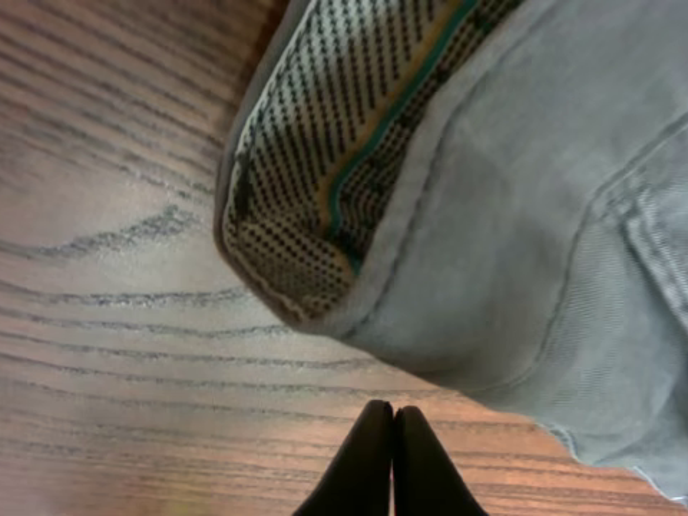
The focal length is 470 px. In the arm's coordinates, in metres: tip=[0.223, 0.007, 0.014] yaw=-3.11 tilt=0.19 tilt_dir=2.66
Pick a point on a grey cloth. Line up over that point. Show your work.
Grey cloth: pixel (612, 251)
Going straight down, the gripper lands at: (376, 339)
Gap right in the picture ≈ 0.050 m
Gap up in the picture ≈ 0.028 m
Picture right, in the arm's axes = (cos(yaw), sin(yaw)) = (cos(-3.11), sin(-3.11)) = (-1.000, -0.032)
Picture up, in the arm's axes = (-sin(yaw), cos(yaw)) = (0.032, -1.000)
Move = gap right × picture right + gap up × picture up = 0.050 × (-1.000, -0.032) + 0.028 × (0.032, -1.000) = (-0.049, -0.030) m
Goal = tip + move = (0.223, 0.007) + (-0.049, -0.030) = (0.174, -0.023) m
Distance to move = √((-0.049)² + (-0.030)²) = 0.057 m
Already lined up (within 0.02 m)? 0.057 ≥ 0.02, so no
